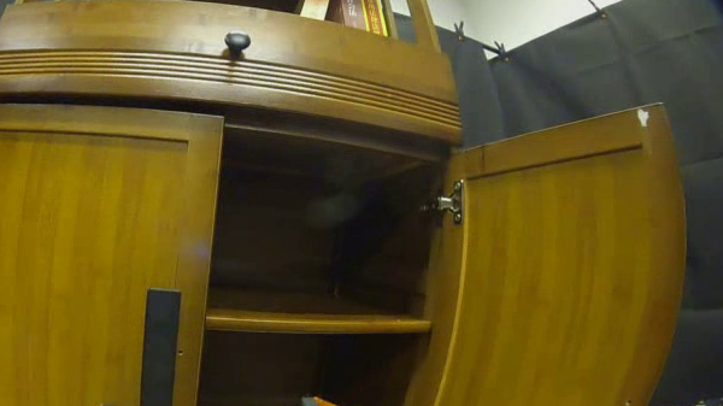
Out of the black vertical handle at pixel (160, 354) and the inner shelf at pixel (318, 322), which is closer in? The black vertical handle
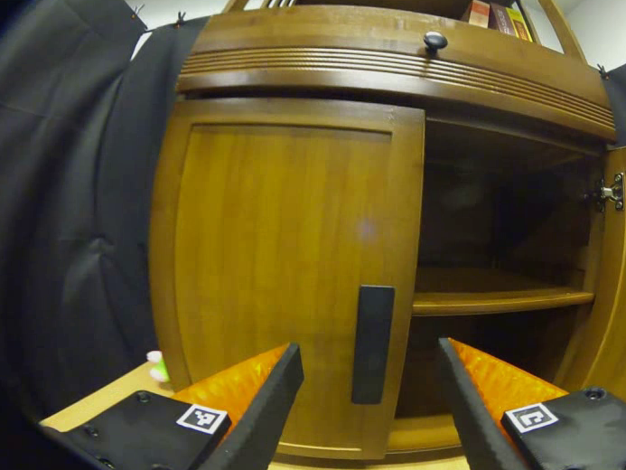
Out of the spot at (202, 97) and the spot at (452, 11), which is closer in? The spot at (202, 97)
